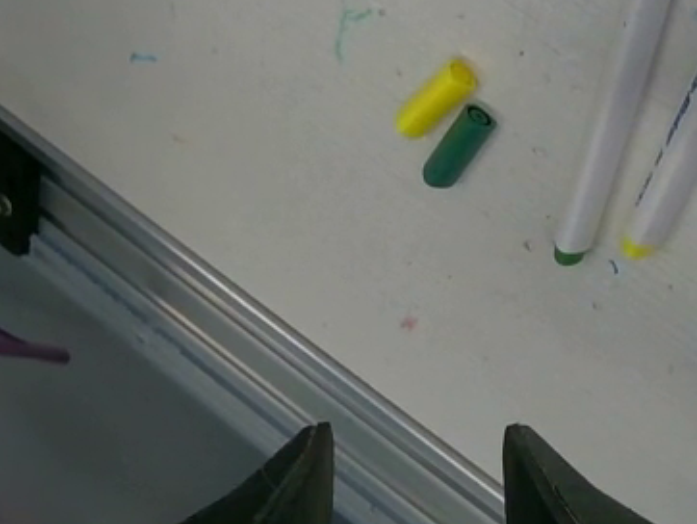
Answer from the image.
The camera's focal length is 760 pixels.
Is point (322, 313) farther from the camera than point (503, 322)? yep
Now determine: point (572, 392) or point (243, 187), which is farther from the camera? Answer in a sentence. Of the pair point (572, 392) and point (243, 187), the one farther out is point (243, 187).
From where this photo was taken, how far away is point (122, 303)? Answer in a sentence. The estimated depth of point (122, 303) from the camera is 0.429 m.
How far back from the lens is point (453, 449)? Answer in a sentence. Along the camera's viewing axis, point (453, 449) is 0.337 m out.
Find the distance between point (249, 376) and the camera. Answer in a sentence. Looking through the camera, point (249, 376) is about 0.395 m away.
